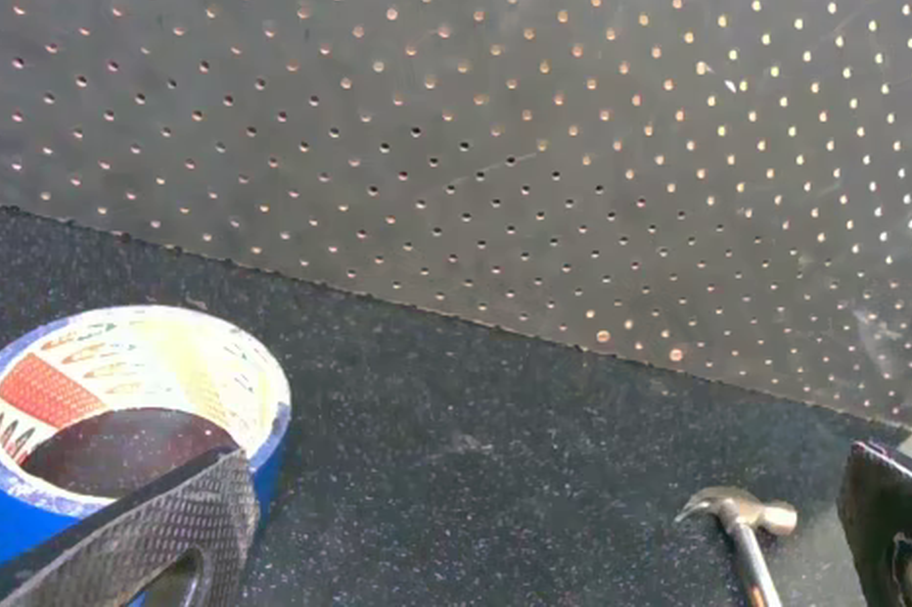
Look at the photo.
The Euclidean distance from the gripper fingertips to the tape roll @ 122,416 is 227 millimetres.
